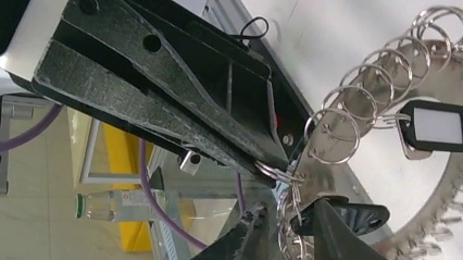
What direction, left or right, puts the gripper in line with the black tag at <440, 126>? Right.
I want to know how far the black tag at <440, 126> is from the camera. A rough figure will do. 7 in.
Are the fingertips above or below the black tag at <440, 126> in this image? Below.
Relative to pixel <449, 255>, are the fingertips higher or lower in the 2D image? Higher.
